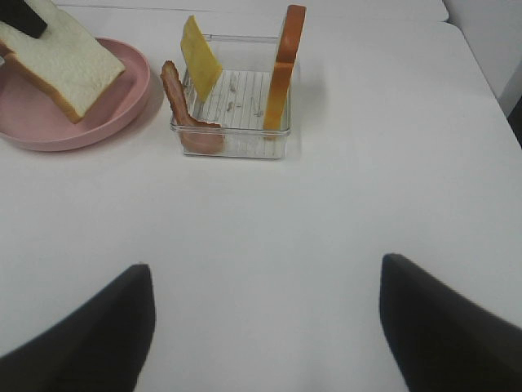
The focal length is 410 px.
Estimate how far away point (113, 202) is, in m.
0.43
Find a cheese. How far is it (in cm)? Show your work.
Pixel: (204, 67)
Endpoints: (186, 22), (212, 87)
Apparent span = √((212 - 186)² + (87 - 22)²) = 70 px
Real span ≈ 8.8 cm
Distance from the camera = focal length · real span / apparent span = 410 · 8.8 / 70 = 51.5 cm
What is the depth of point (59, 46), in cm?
46.7
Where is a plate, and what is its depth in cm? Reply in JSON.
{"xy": [33, 122], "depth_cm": 50.3}
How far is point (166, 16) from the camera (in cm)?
67.4
